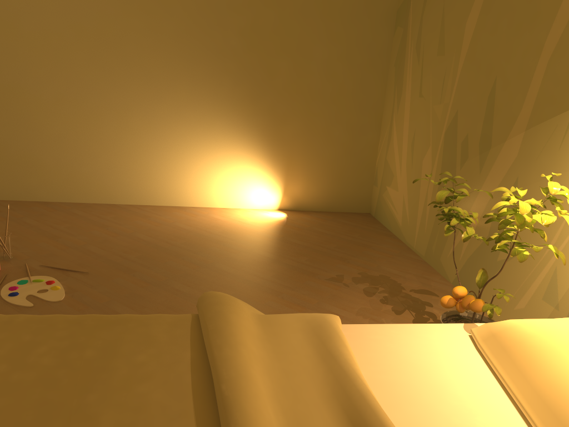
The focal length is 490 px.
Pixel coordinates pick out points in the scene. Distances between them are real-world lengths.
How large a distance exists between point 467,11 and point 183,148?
2423 mm

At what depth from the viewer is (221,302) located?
1.59m

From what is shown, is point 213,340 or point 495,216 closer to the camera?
point 213,340

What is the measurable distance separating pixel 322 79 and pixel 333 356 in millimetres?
3273

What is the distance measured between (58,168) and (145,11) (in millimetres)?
1467

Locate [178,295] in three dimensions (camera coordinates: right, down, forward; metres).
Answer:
(-0.58, 0.45, 2.69)

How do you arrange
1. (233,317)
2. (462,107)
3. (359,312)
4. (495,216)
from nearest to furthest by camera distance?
(233,317), (495,216), (359,312), (462,107)

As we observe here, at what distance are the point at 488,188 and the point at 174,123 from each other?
2.57m

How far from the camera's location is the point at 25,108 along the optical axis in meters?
3.94

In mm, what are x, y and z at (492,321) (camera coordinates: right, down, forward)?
(909, 470, 2152)

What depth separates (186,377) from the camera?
129 centimetres

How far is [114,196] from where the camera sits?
14.0 ft

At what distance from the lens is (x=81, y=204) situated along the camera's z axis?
4.17m

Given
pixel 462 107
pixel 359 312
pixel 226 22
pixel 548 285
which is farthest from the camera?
pixel 226 22

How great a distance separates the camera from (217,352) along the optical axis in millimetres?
1298

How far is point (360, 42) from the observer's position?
4.23 metres

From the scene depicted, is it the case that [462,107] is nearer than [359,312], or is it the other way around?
[359,312]

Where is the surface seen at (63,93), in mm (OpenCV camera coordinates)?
(-1775, -962, 3960)

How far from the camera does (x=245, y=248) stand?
11.4ft

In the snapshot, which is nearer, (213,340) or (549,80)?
(213,340)

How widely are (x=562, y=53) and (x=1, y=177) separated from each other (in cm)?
405

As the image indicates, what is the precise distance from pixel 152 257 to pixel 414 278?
1706mm

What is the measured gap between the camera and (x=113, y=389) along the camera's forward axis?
122cm
